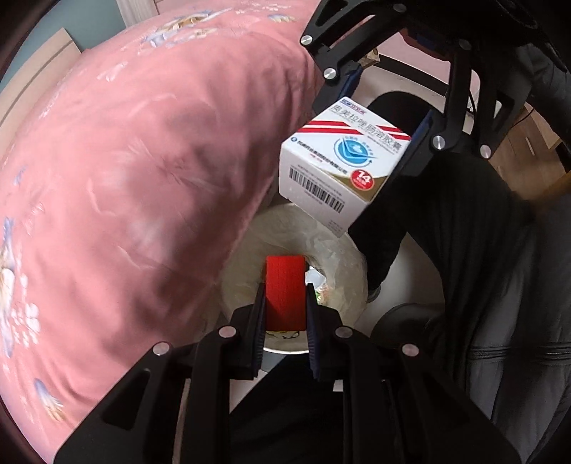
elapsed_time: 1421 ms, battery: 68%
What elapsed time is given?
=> The elapsed time is 1421 ms.
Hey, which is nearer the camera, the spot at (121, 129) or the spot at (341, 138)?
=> the spot at (341, 138)
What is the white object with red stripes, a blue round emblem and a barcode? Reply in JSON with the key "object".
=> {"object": "box"}
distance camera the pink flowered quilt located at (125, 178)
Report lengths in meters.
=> ~0.130 m
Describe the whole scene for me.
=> Black gripper parts come in from the top right and the bottom of the view, with a printed white box by the upper one and a red object at the lower one. A round, pale container with a few small things inside sits in the middle. Pink fabric with a floral pattern covers the left side, and dark clothing is on the right.
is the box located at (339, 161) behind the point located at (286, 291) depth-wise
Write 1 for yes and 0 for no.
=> 0
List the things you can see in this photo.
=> There is pink floral fabric, a white box with red and blue printing, a round pale container, a small red object, black gripper parts and some dark clothing.
